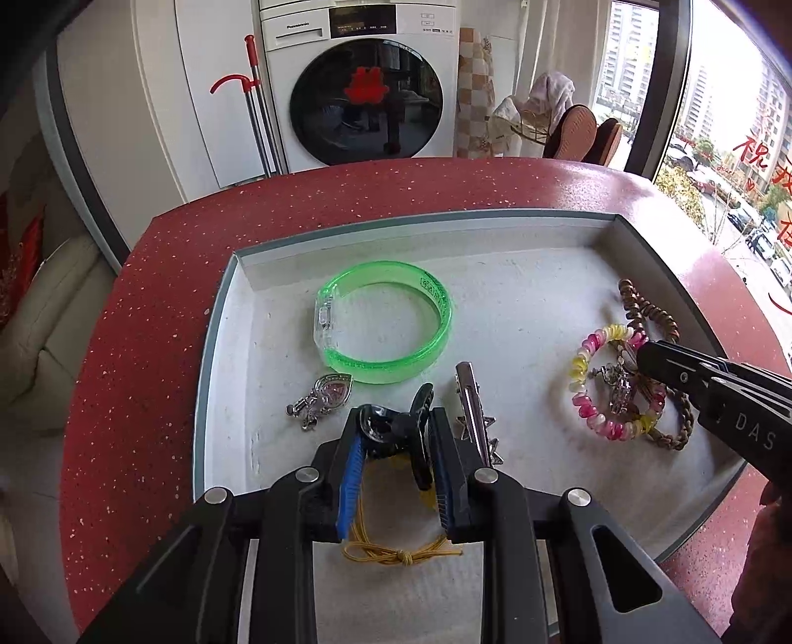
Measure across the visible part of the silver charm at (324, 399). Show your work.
Physical size ≈ 1.4 cm
Endpoints: (313, 387), (333, 410)
Apparent size = √((333 − 313)² + (410 − 387)²) = 30 px
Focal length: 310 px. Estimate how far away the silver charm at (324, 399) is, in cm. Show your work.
Distance = focal length × physical size / apparent size = 310 × 1.4 / 30 = 14.5 cm
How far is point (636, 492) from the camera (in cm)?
10.6
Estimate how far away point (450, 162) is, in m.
0.304
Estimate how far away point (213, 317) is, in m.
0.134
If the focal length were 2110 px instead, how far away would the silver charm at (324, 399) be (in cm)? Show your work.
Distance = focal length × physical size / apparent size = 2110 × 1.4 / 30 = 98.5 cm
